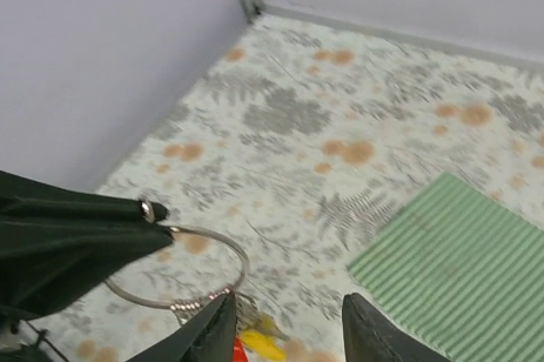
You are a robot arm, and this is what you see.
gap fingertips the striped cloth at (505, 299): 16.6 inches
